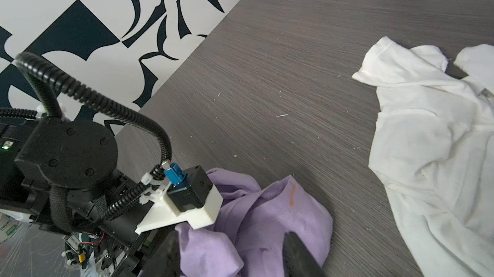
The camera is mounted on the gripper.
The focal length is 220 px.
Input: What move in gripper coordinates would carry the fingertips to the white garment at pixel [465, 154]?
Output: 10.1 inches right / 2.4 inches down / 5.4 inches forward
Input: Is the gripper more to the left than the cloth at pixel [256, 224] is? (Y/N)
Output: Y
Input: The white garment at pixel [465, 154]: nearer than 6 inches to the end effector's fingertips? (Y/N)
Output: N
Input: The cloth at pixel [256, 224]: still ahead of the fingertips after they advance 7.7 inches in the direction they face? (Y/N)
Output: N
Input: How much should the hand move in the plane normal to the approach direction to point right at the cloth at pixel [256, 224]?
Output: 1.3 inches right / 6.6 inches down
